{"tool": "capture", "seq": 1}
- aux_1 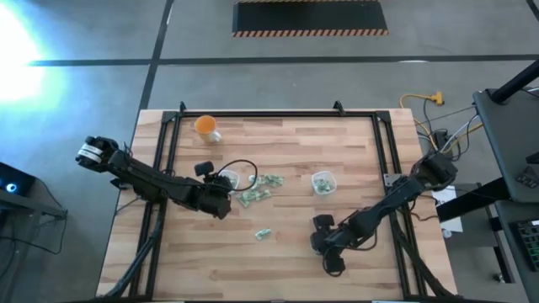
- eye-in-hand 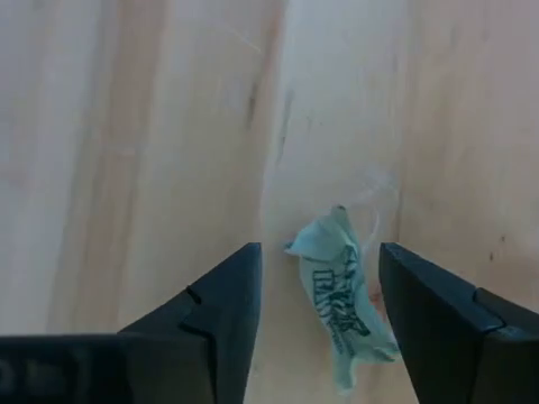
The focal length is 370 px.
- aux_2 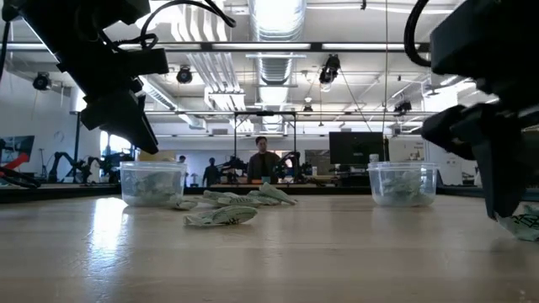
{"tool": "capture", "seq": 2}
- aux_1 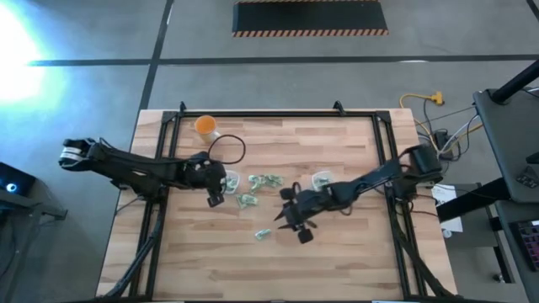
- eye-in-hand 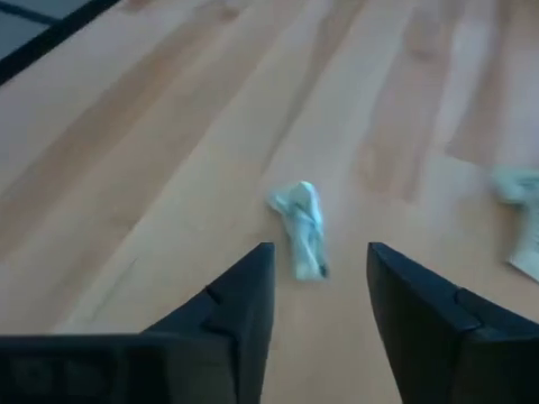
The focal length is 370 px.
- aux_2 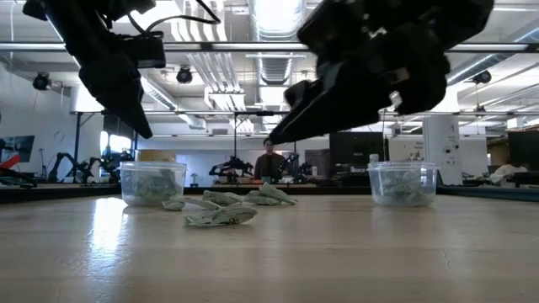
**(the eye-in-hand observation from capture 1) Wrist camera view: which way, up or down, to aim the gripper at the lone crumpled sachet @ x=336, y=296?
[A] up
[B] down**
[B] down

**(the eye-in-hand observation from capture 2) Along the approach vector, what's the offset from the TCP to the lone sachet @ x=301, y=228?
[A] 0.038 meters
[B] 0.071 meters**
[B] 0.071 meters

